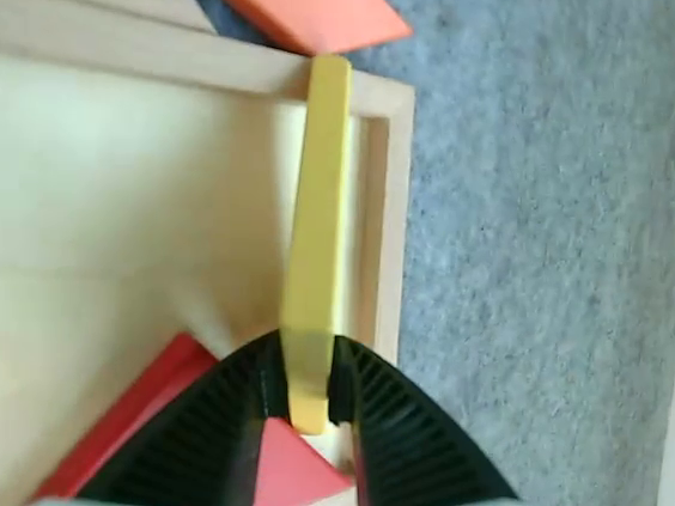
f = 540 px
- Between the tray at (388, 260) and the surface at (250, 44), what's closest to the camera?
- Should be the surface at (250, 44).
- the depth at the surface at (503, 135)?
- It's 18.6 cm away.
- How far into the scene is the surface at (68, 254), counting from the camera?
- Its depth is about 9.9 cm.
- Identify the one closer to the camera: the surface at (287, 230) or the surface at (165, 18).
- The nearer one is the surface at (165, 18).
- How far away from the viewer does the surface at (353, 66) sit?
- Somewhere near 13.9 cm.
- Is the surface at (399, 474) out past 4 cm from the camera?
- yes
